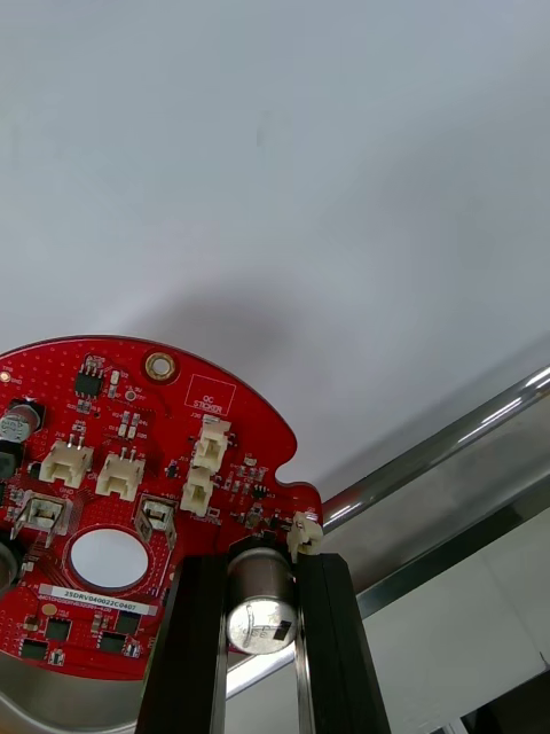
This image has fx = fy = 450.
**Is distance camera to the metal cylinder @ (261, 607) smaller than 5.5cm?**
No

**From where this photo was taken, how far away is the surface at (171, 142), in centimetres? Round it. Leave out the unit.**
12

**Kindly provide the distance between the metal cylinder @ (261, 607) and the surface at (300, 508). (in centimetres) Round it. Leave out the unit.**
3

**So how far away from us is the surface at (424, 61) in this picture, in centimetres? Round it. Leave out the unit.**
13

